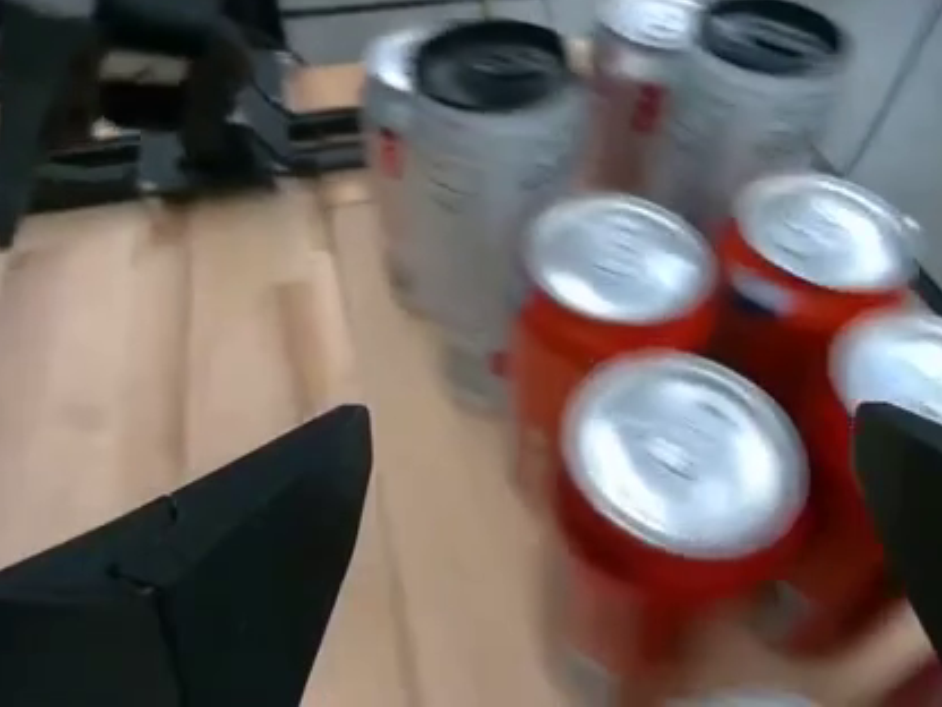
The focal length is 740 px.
(1) How far should you strafe to line up with the cans seen at (682, 458) in centimetres?
Solution: right 2 centimeters
(2) Would the gripper still be short of the cans seen at (682, 458) after advancing 12 centimeters in the direction it points?
Solution: no
(3) up/down in my cam frame to face the cans seen at (682, 458)
Solution: down
